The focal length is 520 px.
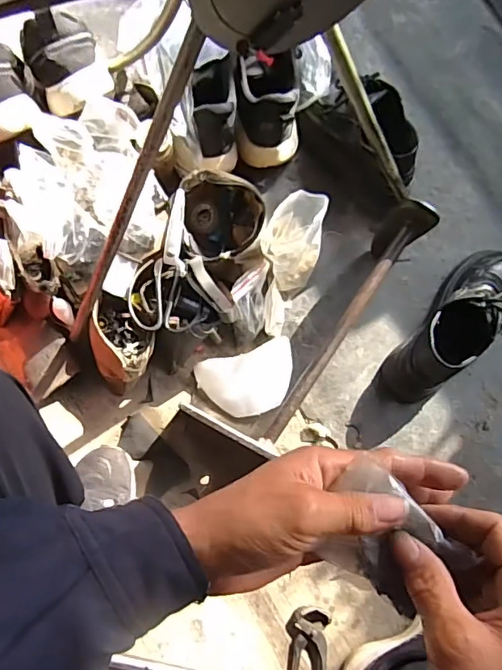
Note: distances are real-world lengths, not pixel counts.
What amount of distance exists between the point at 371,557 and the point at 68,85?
23.51 inches

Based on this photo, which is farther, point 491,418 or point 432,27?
point 432,27

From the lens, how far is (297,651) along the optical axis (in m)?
0.617

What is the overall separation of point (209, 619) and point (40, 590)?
473mm

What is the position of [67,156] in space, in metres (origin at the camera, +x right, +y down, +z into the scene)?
(-0.230, -0.217, 0.669)

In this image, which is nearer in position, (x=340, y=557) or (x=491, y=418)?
(x=340, y=557)

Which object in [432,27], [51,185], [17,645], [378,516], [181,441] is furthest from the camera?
[432,27]

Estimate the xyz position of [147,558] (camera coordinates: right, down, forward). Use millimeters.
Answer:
(-52, 113, 245)

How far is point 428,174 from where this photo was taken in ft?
2.685

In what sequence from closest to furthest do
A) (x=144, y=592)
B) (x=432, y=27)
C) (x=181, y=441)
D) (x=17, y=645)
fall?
(x=17, y=645) → (x=144, y=592) → (x=181, y=441) → (x=432, y=27)

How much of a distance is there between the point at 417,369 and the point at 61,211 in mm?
482

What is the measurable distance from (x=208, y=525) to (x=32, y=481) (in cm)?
12.6

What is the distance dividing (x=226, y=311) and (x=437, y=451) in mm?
356

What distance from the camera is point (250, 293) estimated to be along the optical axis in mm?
683

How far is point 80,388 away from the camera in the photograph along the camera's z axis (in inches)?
26.70

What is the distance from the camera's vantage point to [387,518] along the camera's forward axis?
278 mm

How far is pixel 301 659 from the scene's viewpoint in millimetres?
615

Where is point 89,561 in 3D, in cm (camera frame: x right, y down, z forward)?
(-8.0, 11.3, 23.9)

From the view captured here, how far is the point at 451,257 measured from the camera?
793mm

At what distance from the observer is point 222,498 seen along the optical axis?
267 mm

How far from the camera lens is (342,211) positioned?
0.803 meters

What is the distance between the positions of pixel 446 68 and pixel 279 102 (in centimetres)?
31.7

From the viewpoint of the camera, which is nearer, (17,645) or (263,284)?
(17,645)
